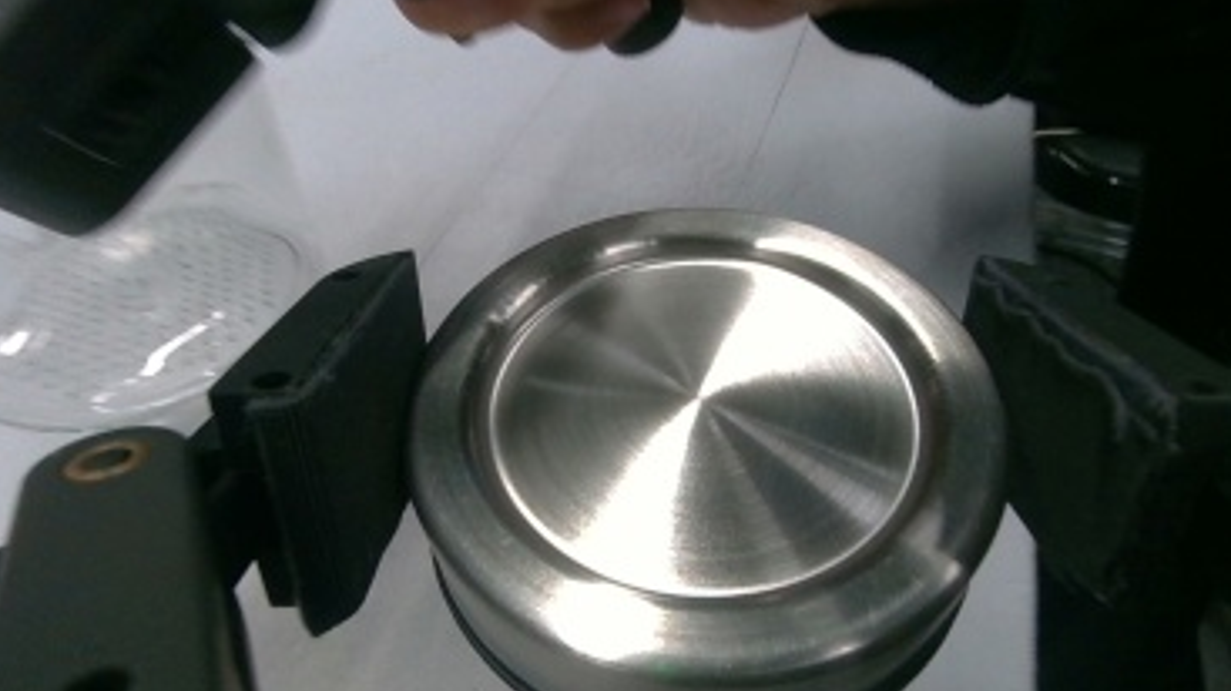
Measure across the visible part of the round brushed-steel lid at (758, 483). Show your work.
Actual span ~ 6.7 cm
Endpoints: (414, 483), (997, 483)
Span in the image = 997 - 414 = 583 px
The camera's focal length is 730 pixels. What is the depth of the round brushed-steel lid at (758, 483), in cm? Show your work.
Distance from the camera = focal length * actual span / span in the image = 730 * 6.7 / 583 = 8.4 cm
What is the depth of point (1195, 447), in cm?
6.8
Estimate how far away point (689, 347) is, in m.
0.097
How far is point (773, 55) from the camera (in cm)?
33.5
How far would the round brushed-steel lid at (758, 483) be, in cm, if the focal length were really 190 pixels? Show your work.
Distance from the camera = focal length * actual span / span in the image = 190 * 6.7 / 583 = 2.2 cm
